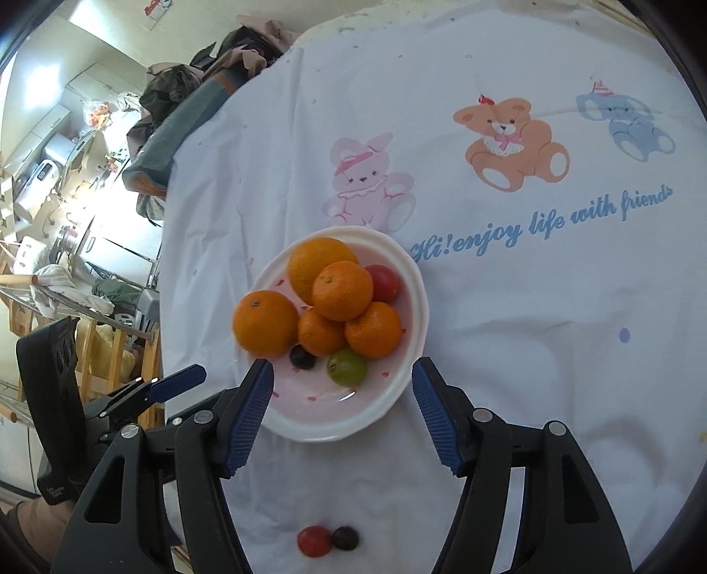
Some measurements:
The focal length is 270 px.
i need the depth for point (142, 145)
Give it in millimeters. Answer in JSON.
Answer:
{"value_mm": 572}
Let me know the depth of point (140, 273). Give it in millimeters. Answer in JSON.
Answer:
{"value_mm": 1969}
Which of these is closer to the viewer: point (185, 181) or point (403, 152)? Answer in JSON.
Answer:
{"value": "point (403, 152)"}
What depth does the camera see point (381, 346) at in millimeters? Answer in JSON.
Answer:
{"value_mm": 194}
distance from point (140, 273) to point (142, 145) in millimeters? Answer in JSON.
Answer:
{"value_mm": 1875}
